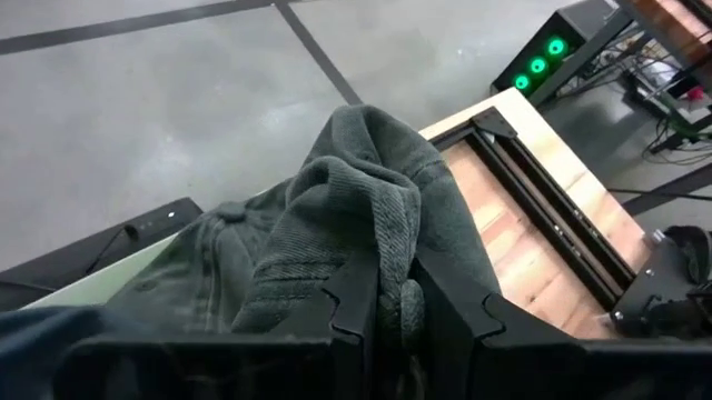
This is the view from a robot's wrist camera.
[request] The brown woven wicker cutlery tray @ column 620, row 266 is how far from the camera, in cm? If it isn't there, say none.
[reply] none
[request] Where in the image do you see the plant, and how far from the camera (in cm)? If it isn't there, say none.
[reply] none
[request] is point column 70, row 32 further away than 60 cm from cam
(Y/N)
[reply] Y
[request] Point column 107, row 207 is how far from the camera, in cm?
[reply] 114.4
